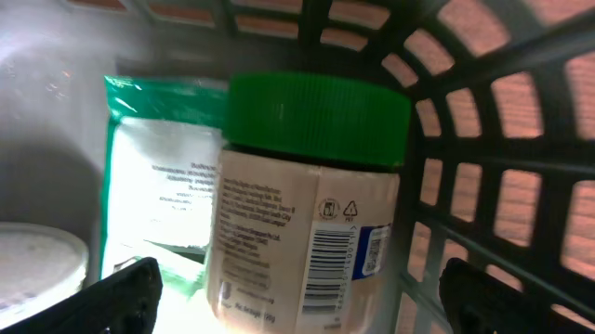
Operator: If the frame stays fixed, which way must the picture move to put the green-and-white pouch located at (x=164, y=176) in the centre, left or right?
Robot: Right
Operator: To approach the barcode located at (x=320, y=269) from the side away from the green-and-white pouch located at (x=164, y=176), do I come in from the right or left, in the camera view?
Robot: Right
